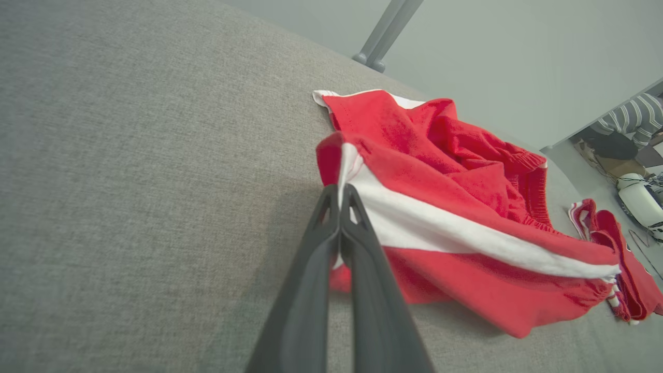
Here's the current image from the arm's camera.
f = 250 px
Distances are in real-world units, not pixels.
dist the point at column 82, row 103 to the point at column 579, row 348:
440 millimetres
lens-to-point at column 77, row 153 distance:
120 millimetres
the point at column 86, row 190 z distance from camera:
114 millimetres
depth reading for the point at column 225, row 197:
144 millimetres
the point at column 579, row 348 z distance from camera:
227 millimetres
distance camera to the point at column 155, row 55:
172 millimetres
